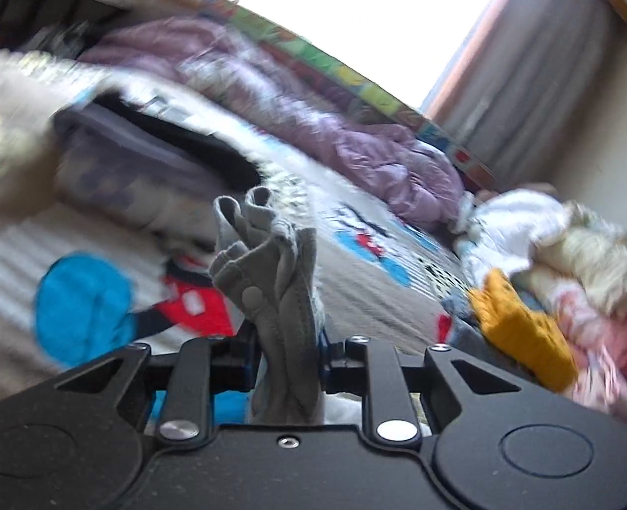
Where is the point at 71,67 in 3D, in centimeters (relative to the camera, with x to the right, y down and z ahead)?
(-59.1, -45.8, 67.6)

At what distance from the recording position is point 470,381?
83 mm

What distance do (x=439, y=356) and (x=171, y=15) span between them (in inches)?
71.39

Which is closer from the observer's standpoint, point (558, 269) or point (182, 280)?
point (182, 280)

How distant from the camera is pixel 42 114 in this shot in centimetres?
39.9

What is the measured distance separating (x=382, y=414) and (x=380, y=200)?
1.32 meters

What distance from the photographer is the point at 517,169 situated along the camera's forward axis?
169.0 centimetres

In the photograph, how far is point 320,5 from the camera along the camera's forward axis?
1456mm

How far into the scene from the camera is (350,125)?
151.6cm

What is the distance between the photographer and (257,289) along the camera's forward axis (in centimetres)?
12.7

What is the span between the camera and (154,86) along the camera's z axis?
911mm

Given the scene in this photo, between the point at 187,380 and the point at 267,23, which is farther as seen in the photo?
the point at 267,23

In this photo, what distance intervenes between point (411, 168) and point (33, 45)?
1.70m

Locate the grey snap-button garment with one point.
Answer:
[272,275]

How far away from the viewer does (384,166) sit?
143.6cm

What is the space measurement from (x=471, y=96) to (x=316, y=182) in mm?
1134

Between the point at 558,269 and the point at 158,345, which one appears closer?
the point at 158,345

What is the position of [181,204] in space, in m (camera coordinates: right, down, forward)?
(-0.134, -0.051, 0.356)
